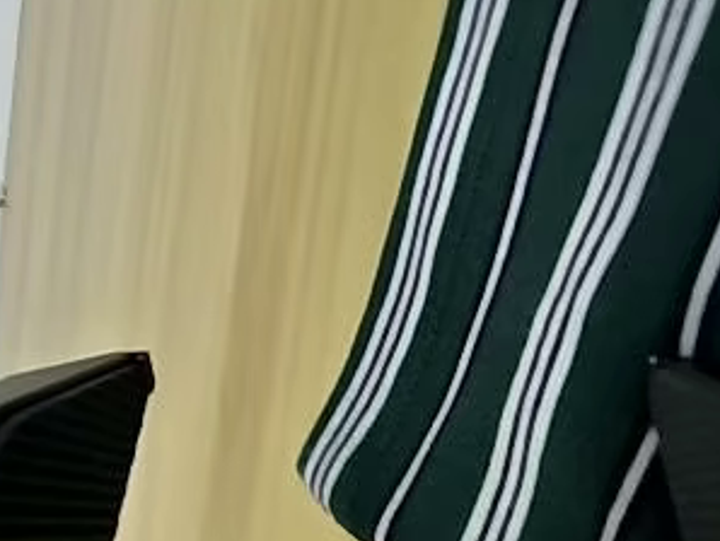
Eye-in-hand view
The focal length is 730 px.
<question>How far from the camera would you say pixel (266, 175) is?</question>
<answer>Depth: 21.0 centimeters.</answer>
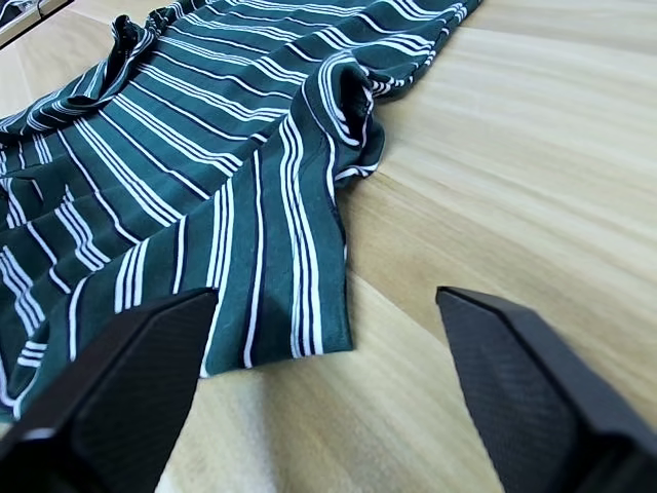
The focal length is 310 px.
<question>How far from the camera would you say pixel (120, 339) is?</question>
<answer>Depth: 6.3 centimeters.</answer>
